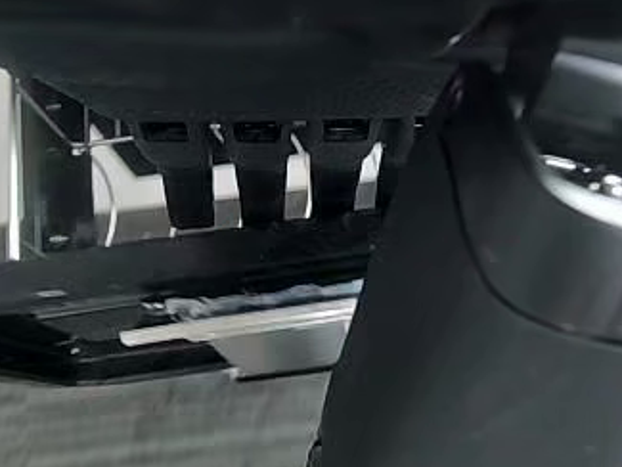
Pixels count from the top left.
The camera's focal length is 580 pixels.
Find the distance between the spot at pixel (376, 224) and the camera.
approximately 140 mm
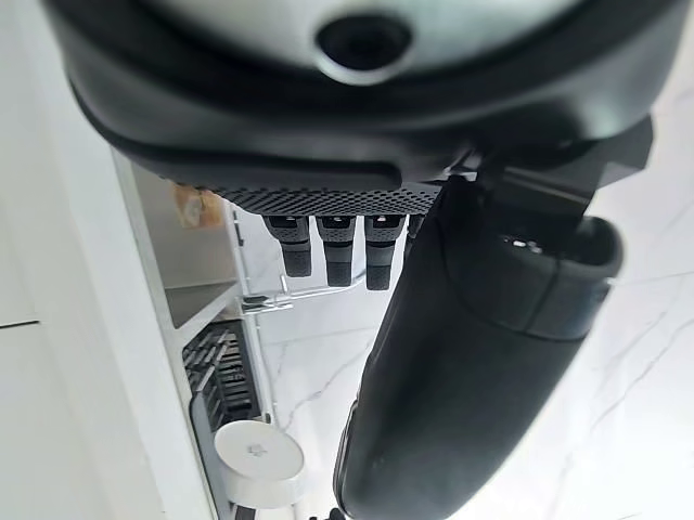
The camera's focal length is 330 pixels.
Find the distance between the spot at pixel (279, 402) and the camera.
approximately 835 mm
